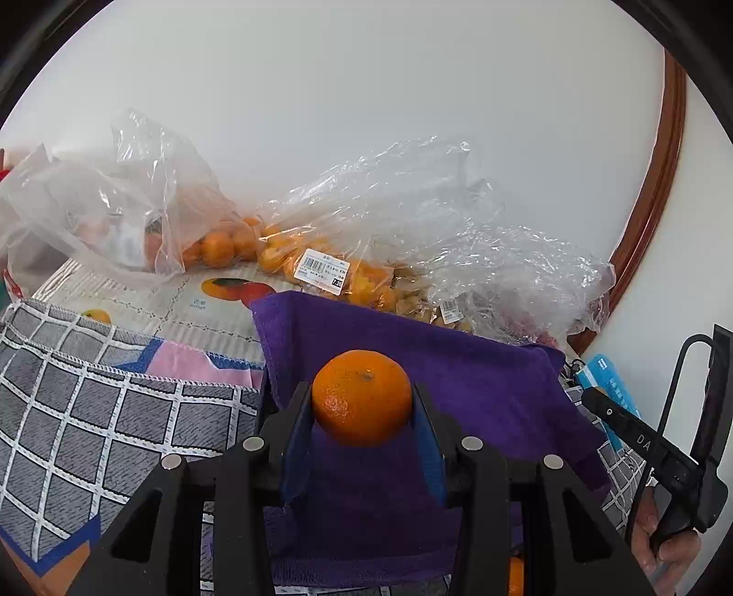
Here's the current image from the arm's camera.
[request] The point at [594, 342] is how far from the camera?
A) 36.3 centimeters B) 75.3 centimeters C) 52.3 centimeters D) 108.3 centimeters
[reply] C) 52.3 centimeters
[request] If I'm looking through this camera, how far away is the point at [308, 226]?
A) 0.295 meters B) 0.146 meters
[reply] A) 0.295 meters
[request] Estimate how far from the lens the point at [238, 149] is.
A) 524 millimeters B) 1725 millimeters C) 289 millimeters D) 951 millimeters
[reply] C) 289 millimeters
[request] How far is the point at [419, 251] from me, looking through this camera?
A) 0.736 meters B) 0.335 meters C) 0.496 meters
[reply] B) 0.335 meters
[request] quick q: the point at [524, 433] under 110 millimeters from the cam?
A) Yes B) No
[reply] B) No
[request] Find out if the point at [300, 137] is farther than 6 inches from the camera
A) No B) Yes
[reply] B) Yes
